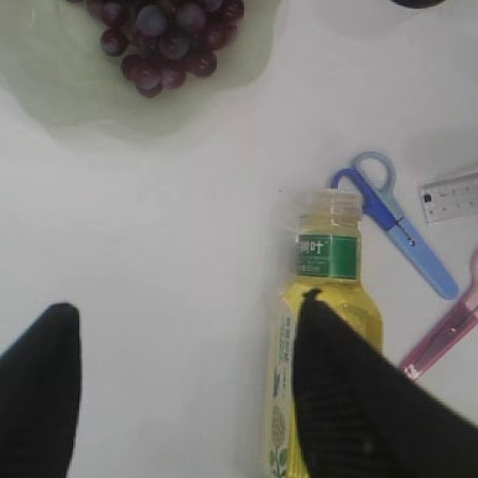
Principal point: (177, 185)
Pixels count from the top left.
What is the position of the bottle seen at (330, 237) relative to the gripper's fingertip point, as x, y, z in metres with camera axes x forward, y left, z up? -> (0.275, -0.096, -0.002)
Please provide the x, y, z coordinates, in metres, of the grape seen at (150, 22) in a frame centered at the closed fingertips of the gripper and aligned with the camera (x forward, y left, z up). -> (0.253, 0.019, 0.131)
